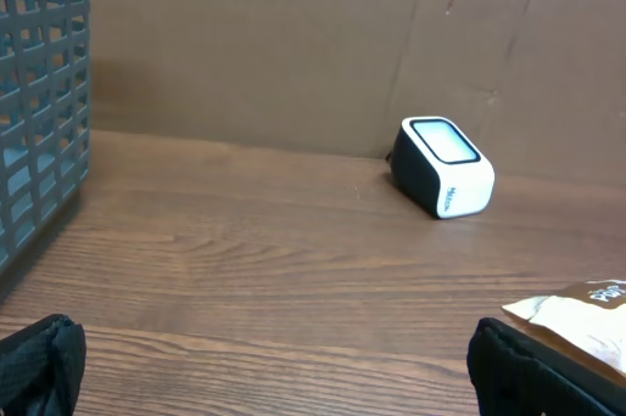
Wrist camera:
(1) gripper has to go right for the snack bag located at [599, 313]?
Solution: yes
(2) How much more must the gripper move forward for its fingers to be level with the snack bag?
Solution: 167 millimetres
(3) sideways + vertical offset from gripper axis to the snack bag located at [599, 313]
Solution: right 262 millimetres / down 145 millimetres
